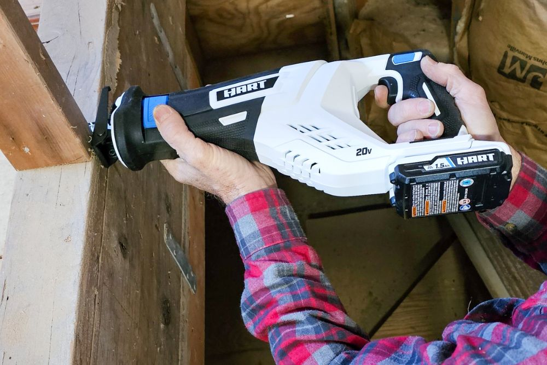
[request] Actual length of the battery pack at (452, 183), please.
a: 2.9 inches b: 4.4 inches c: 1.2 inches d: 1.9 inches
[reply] b: 4.4 inches
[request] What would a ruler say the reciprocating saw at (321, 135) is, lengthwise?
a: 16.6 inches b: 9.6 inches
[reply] a: 16.6 inches
